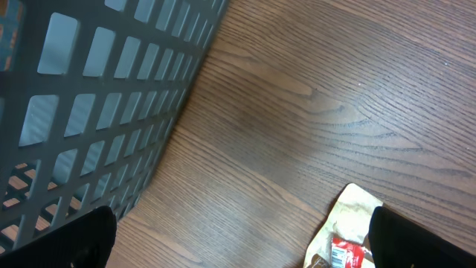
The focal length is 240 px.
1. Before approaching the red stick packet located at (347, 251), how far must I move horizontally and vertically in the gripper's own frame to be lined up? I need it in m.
Right by 0.134 meters / down by 0.186 meters.
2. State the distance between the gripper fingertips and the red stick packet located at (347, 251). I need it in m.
About 0.264 meters.
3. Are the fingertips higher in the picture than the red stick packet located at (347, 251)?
Yes.
